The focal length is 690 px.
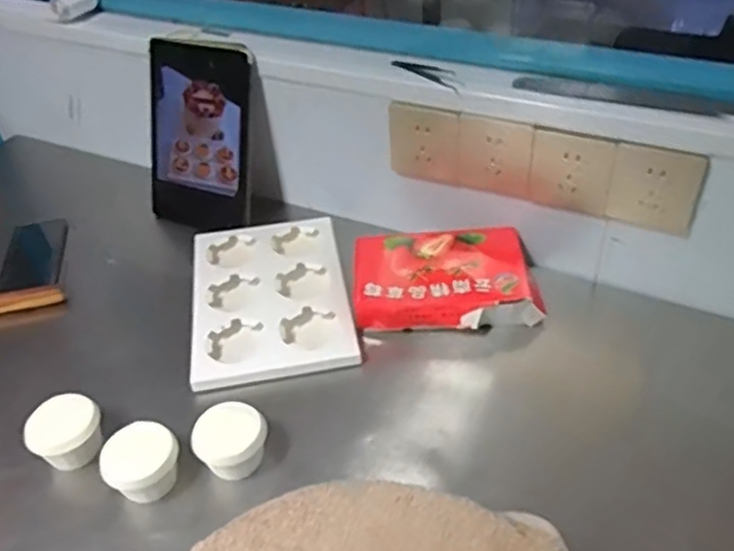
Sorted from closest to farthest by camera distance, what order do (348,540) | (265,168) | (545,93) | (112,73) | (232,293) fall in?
(348,540)
(545,93)
(232,293)
(265,168)
(112,73)

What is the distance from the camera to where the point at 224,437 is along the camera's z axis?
24.27 inches

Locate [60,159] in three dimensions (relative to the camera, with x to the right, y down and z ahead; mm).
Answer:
(-512, -194, 1152)

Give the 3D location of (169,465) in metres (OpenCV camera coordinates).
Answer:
(-0.176, 0.170, 0.616)

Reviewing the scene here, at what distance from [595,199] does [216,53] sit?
0.479 metres

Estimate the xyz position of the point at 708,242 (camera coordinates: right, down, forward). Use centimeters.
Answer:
(36.0, -3.4, 72.9)

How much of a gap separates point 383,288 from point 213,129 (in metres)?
0.315

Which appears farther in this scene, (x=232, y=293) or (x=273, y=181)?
(x=273, y=181)

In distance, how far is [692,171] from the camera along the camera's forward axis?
27.11 inches

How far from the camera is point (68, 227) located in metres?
0.991

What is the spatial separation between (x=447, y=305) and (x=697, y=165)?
28.7 cm

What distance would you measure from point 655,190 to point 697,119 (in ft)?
0.261

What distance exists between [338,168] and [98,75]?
420mm

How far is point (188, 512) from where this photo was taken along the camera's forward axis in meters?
0.644

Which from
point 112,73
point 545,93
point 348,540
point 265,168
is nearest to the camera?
point 348,540

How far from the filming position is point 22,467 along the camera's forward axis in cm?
67.7

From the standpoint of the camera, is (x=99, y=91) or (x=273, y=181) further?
(x=99, y=91)

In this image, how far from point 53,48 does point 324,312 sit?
0.612m

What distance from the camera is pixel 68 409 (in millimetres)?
661

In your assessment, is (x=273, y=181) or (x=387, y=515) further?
(x=273, y=181)

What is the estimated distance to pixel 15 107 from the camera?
1.130 metres

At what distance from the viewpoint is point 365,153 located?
93.5 centimetres

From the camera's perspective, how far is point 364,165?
0.944 m
